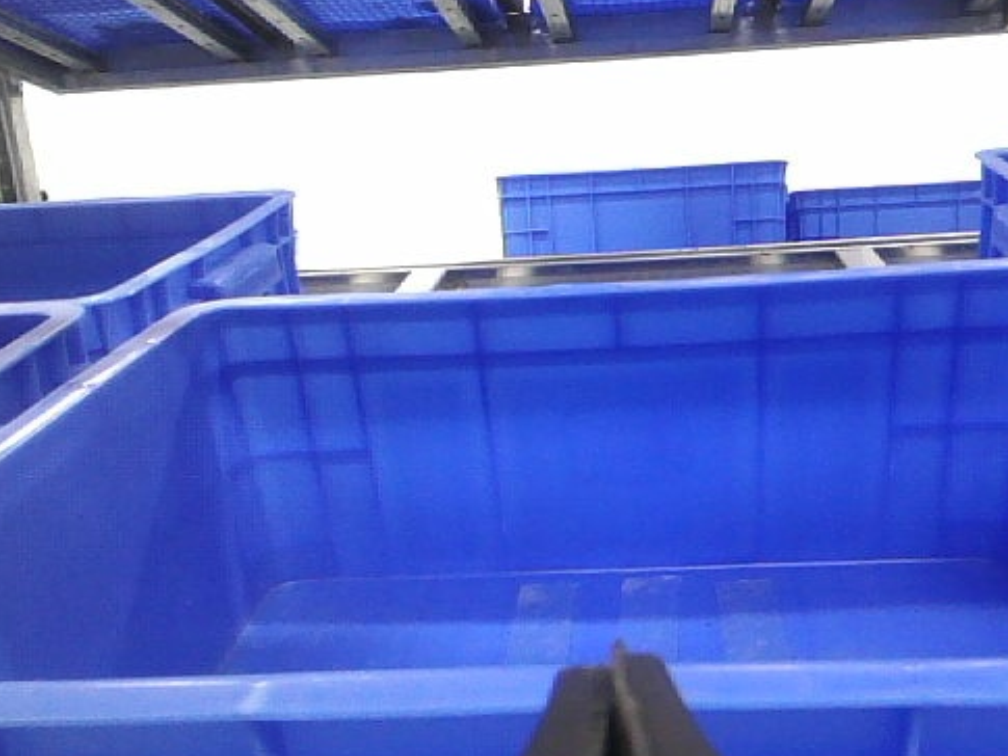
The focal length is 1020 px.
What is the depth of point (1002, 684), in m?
0.200
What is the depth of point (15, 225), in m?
0.815
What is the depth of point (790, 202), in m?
1.600
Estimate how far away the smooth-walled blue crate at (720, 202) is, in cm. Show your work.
Physical size ≈ 39.1 cm
Opposite edges: (502, 217), (784, 201)
Apparent size = √((784 - 502)² + (217 - 201)²) = 282 px
Depth = focal length · physical size / apparent size = 1020 · 39.1 / 282 = 141.4 cm
